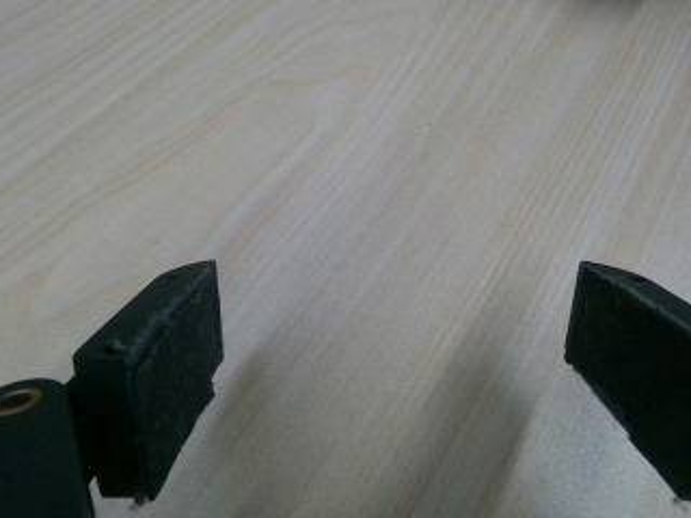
From the camera's viewpoint, the closer of the spot at (445, 288) and the spot at (635, 72) is the spot at (445, 288).
The straight-line distance between the spot at (445, 288) and the spot at (469, 331) is 0.013 metres.
The spot at (484, 430) has a depth from the camera of 0.109 metres.
Measured from the camera, the closer of the spot at (540, 273) and the spot at (614, 454) is the spot at (614, 454).
The distance between the lens and the spot at (469, 331) is 0.120 metres.
